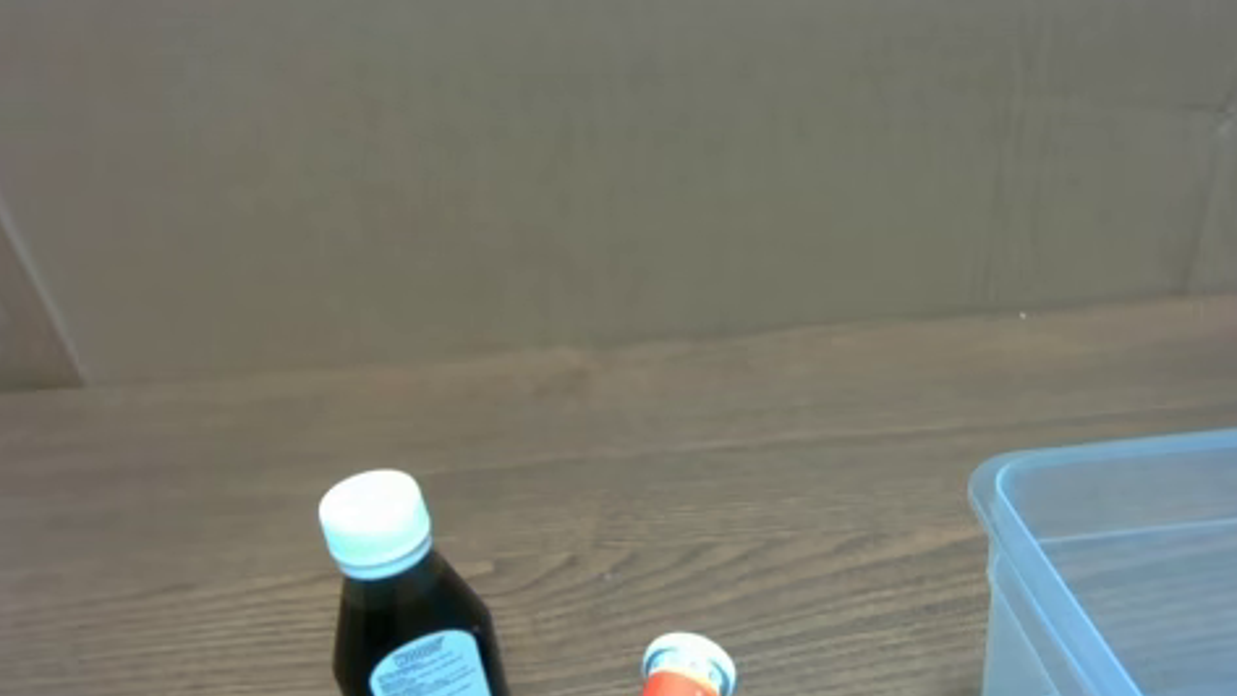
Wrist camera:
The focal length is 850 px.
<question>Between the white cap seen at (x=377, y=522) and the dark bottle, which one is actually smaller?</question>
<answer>The white cap</answer>
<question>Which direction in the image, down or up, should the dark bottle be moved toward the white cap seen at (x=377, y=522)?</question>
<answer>Up</answer>
